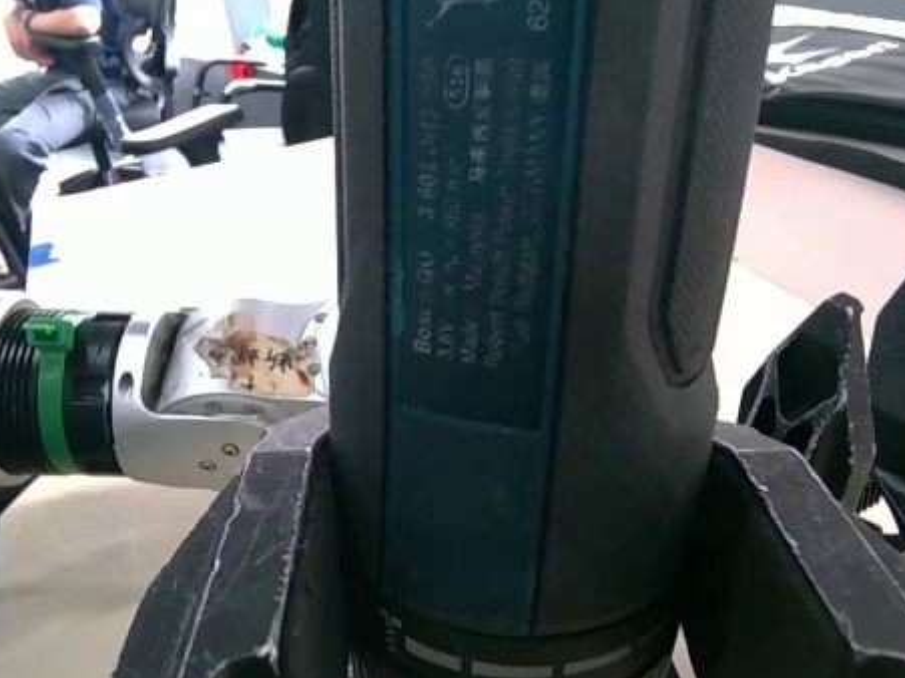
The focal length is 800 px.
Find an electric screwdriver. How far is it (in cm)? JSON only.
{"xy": [554, 27], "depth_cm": 5.7}
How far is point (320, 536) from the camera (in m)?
0.071
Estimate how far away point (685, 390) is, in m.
0.067
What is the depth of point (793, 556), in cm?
6.3
